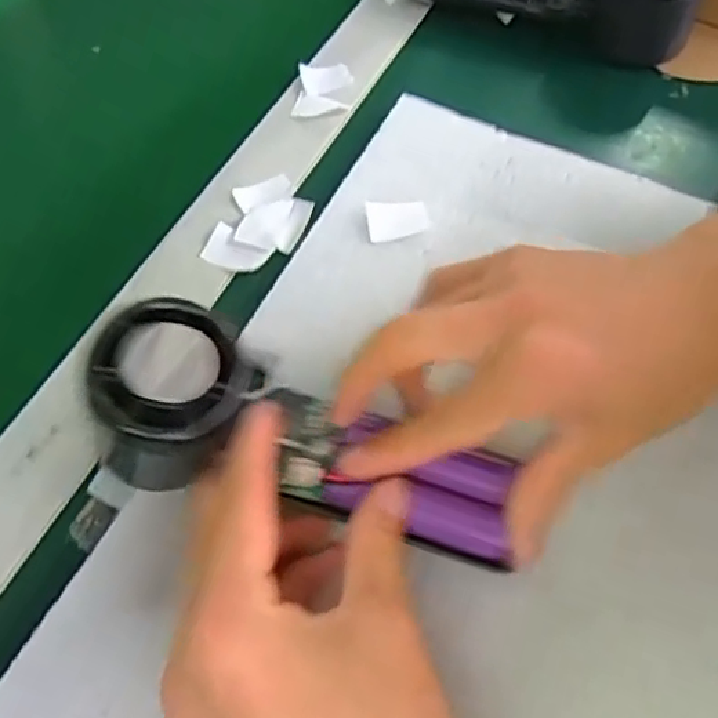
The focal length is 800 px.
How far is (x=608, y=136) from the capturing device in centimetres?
43.4

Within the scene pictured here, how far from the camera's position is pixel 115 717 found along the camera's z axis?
27.4 cm

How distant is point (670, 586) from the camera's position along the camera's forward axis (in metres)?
0.293

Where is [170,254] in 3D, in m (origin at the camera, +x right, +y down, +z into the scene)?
(-0.090, -0.051, 0.376)

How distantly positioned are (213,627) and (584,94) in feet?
1.158

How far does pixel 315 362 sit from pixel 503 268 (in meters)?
0.095

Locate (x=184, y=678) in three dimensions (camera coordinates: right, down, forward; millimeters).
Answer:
(-48, 86, 228)

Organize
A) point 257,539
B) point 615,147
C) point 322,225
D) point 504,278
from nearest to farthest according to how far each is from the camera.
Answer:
point 257,539 → point 504,278 → point 322,225 → point 615,147

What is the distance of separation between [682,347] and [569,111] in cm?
21.3

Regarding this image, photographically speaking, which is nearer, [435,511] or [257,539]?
[257,539]

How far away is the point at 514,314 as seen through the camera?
10.44 inches

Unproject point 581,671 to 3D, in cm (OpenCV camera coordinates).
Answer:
(7.4, 10.3, 28.2)

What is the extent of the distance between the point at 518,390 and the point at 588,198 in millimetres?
164

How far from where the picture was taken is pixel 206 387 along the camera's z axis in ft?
0.899

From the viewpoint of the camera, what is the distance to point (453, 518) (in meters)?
0.294

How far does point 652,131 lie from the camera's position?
42.8 cm

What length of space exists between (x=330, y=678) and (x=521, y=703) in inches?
3.55

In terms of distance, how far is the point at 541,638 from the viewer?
287 mm

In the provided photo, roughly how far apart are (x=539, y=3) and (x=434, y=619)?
33.5 cm

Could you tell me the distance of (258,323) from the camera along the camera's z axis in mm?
347

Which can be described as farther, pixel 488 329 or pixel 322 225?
pixel 322 225

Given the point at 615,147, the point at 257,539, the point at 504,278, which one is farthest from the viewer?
the point at 615,147

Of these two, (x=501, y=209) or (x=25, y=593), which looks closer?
(x=25, y=593)
